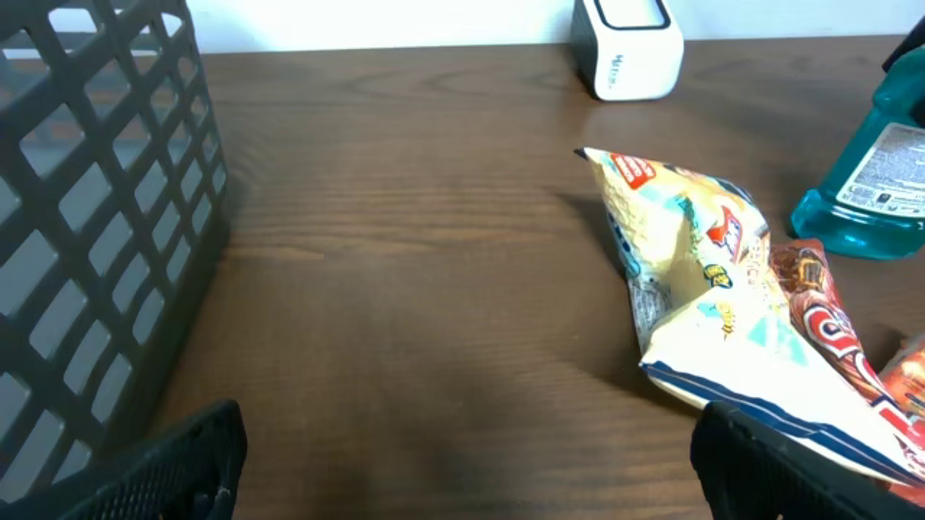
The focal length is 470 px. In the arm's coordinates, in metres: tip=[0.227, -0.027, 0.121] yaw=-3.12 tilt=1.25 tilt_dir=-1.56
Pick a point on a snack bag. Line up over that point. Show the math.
Snack bag: pixel (727, 353)
Going straight down, the gripper lands: below the image
Offset right in the image ≈ 0.104 m
Offset up in the image ≈ 0.062 m
Image right, in the arm's axes = (cos(yaw), sin(yaw)) = (cos(-3.12), sin(-3.12)) = (-1.000, -0.022)
Image up, in the arm's axes = (-sin(yaw), cos(yaw)) = (0.022, -1.000)
Move = offset right · image right + offset up · image up = 0.104 · (-1.000, -0.022) + 0.062 · (0.022, -1.000) = (-0.103, -0.064) m
Target = tip + move = (0.227, -0.027) + (-0.103, -0.064) = (0.124, -0.091) m
Distance to move = √((-0.103)² + (-0.064)²) = 0.121 m
Lined up before the move (within 0.02 m)? 0.121 ≥ 0.02, so no
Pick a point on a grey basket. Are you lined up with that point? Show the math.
Grey basket: pixel (139, 267)
Going straight down, the gripper lands: below the image
Offset right in the image ≈ -0.144 m
Offset up in the image ≈ 0.100 m
Image right, in the arm's axes = (cos(yaw), sin(yaw)) = (cos(-3.12), sin(-3.12)) = (-1.000, -0.022)
Image up, in the arm's axes = (-sin(yaw), cos(yaw)) = (0.022, -1.000)
Move = offset right · image right + offset up · image up = -0.144 · (-1.000, -0.022) + 0.100 · (0.022, -1.000) = (0.146, -0.097) m
Target = tip + move = (0.227, -0.027) + (0.146, -0.097) = (0.373, -0.124) m
Distance to move = √(0.146² + (-0.097)²) = 0.175 m
Lined up (within 0.02 m)? 0.175 ≥ 0.02, so no
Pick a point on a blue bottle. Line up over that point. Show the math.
Blue bottle: pixel (862, 211)
Going straight down, the gripper lands: below the image
Offset right in the image ≈ 0.258 m
Offset up in the image ≈ 0.194 m
Image right, in the arm's axes = (cos(yaw), sin(yaw)) = (cos(-3.12), sin(-3.12)) = (-1.000, -0.022)
Image up, in the arm's axes = (-sin(yaw), cos(yaw)) = (0.022, -1.000)
Move = offset right · image right + offset up · image up = 0.258 · (-1.000, -0.022) + 0.194 · (0.022, -1.000) = (-0.254, -0.200) m
Target = tip + move = (0.227, -0.027) + (-0.254, -0.200) = (-0.027, -0.227) m
Distance to move = √((-0.254)² + (-0.200)²) = 0.323 m
Lined up before the move (within 0.02 m)? 0.323 ≥ 0.02, so no
